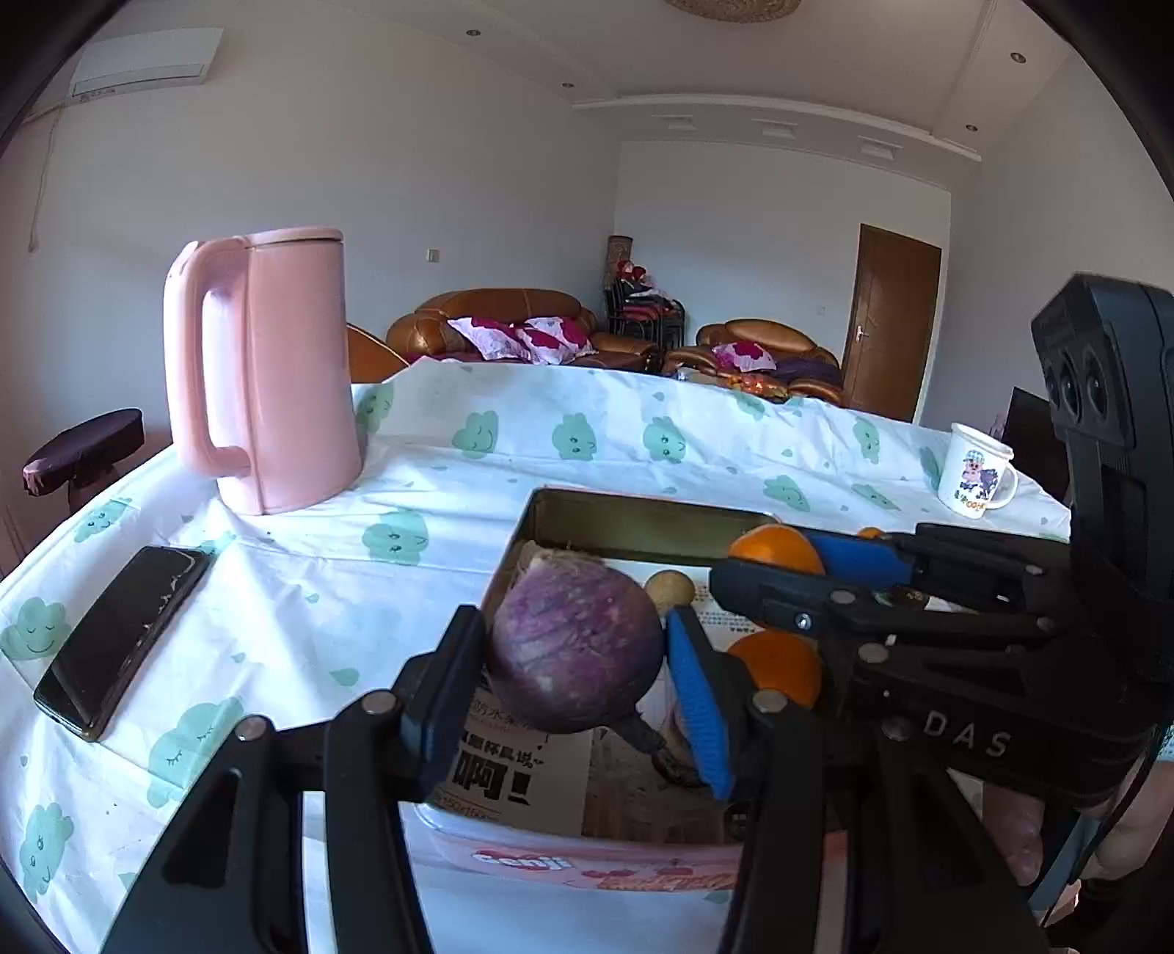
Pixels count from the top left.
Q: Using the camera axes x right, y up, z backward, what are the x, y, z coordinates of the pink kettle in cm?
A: (-22.1, 13.1, -23.2)
